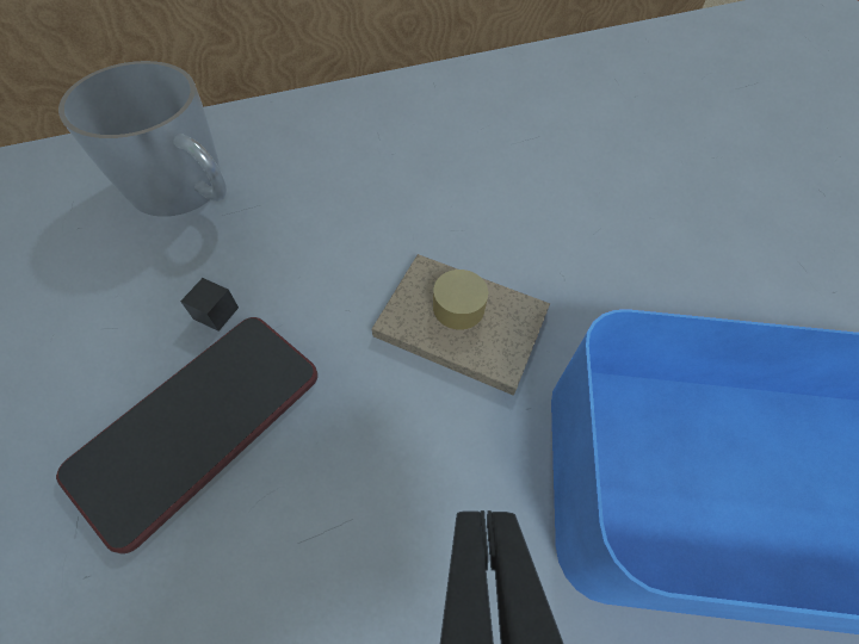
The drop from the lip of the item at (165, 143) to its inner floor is 7.6 cm.
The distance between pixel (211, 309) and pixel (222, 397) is 6.1 cm.
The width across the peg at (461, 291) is 3.7 cm.
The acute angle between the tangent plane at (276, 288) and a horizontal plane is 0 deg.
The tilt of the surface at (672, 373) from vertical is 0 deg.
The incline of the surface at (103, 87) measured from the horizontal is 88 deg.
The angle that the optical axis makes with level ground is 58 deg.
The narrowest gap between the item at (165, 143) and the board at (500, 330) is 15.1 cm.
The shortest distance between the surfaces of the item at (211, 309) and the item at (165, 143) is 7.1 cm.
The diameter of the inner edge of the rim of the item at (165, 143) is 8.5 cm.
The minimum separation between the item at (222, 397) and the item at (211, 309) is 1.0 cm.
